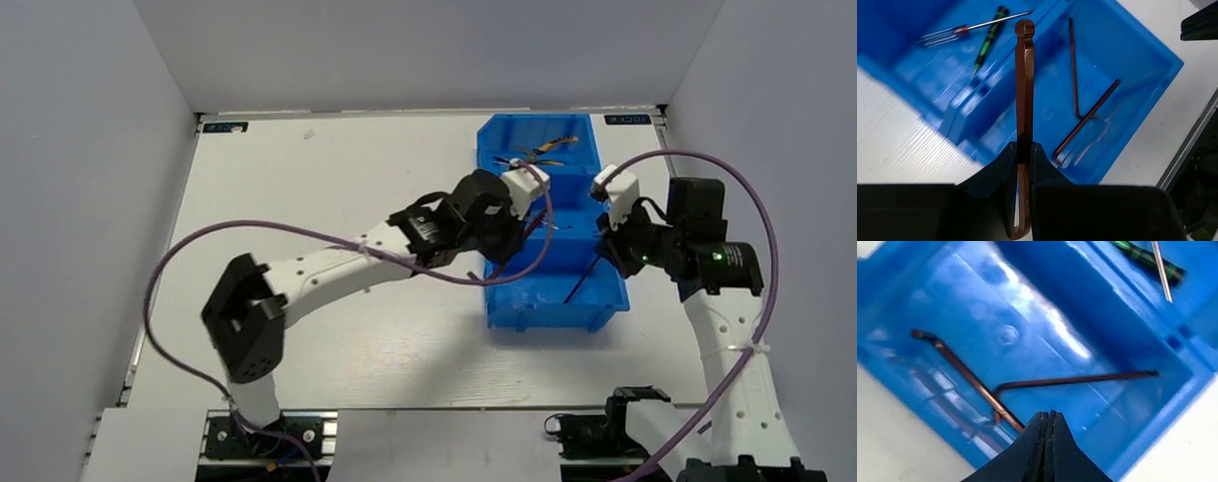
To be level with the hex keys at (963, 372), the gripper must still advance 13.4 centimetres.
